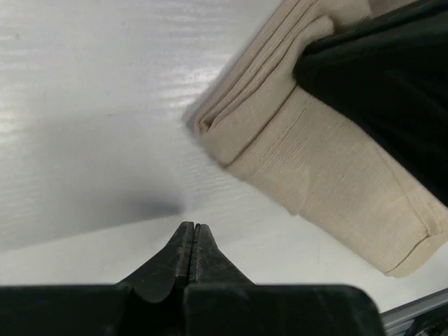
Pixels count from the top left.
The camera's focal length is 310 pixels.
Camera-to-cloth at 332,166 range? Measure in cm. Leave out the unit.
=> 17.3
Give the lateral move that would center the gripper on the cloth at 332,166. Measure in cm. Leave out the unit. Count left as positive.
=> -7.6
